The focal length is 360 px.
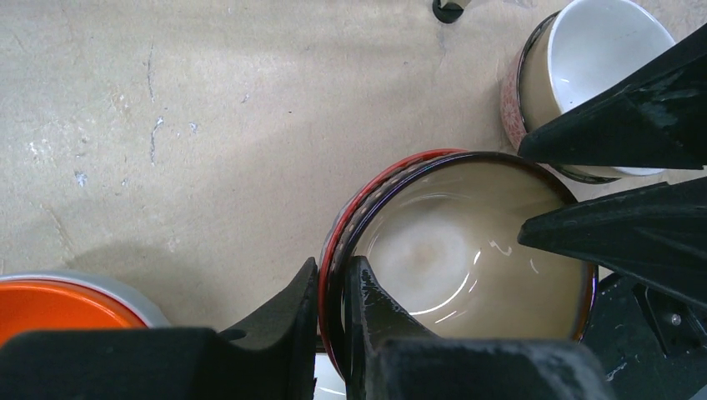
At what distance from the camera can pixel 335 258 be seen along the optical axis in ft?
0.41

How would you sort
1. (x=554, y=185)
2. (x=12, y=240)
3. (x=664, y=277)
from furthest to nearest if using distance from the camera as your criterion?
(x=12, y=240) → (x=554, y=185) → (x=664, y=277)

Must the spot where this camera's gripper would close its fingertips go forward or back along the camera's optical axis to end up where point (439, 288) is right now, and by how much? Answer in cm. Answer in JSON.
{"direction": "forward", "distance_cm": 3.3}

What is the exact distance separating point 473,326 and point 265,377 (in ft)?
0.49

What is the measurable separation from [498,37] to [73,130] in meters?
0.30

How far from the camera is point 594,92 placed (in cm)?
26.4

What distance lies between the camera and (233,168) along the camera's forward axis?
231 millimetres

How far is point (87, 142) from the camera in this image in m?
0.21

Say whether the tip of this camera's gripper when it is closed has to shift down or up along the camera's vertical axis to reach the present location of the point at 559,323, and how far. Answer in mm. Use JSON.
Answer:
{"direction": "down", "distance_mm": 28}

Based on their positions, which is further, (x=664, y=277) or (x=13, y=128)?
(x=13, y=128)

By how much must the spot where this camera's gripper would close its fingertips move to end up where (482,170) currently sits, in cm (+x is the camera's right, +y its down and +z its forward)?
(6.0, -3.9, 0.2)

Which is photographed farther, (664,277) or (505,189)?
(505,189)

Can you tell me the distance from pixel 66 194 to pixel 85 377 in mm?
232

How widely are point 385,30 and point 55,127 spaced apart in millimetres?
219

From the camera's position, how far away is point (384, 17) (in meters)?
0.26

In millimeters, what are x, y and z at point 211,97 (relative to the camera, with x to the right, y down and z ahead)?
(-95, -68, 229)

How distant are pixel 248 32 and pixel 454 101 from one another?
154 mm

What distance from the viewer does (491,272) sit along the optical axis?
177 millimetres

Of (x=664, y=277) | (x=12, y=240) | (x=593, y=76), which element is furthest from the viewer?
(x=593, y=76)

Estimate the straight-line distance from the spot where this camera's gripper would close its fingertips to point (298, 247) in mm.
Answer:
97

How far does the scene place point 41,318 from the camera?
0.505 ft

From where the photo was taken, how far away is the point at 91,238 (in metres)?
0.21

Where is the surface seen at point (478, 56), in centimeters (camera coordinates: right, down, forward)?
(9.3, -11.4, 27.7)

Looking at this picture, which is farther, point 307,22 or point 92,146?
point 307,22

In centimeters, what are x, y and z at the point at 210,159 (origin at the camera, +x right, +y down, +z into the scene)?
(-9.4, -2.8, 22.7)

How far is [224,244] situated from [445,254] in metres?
0.14

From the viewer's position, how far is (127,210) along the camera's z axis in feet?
0.70
